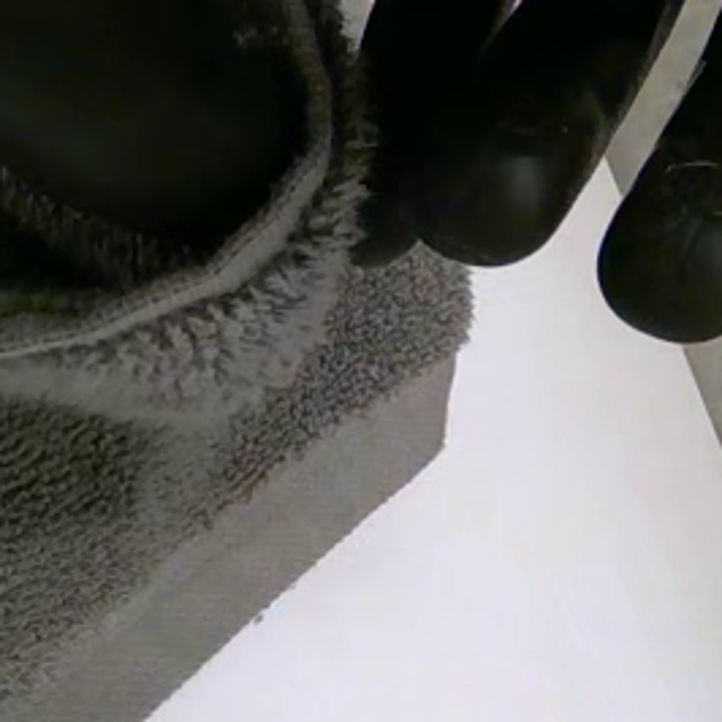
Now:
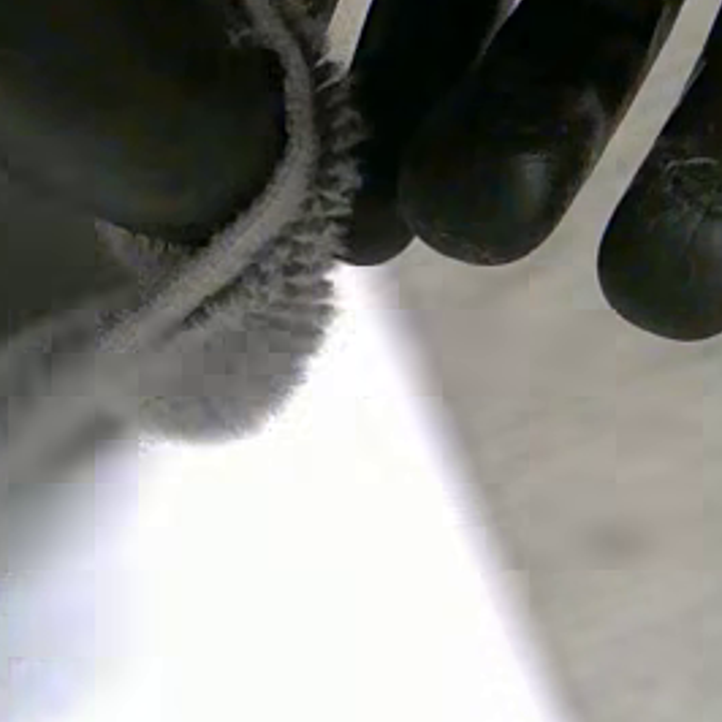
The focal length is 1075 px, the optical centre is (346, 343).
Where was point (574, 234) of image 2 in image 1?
out of view
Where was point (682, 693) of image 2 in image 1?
out of view
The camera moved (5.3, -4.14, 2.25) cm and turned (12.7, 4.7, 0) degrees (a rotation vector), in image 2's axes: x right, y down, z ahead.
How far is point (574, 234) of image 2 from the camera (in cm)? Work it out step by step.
In image 1: out of view, so can't triangulate
Depth ≈ 62.5 cm
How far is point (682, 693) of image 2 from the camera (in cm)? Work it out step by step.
In image 1: out of view, so can't triangulate
Depth ≈ 57.6 cm
